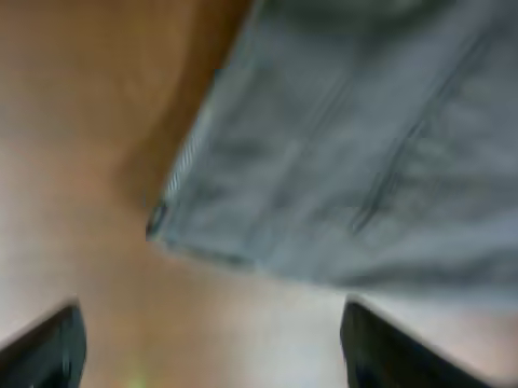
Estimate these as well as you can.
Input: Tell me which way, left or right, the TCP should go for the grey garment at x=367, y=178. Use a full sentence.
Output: The grey garment at x=367, y=178 is positioned to the gripper's right.
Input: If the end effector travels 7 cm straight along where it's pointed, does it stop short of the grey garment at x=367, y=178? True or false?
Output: True
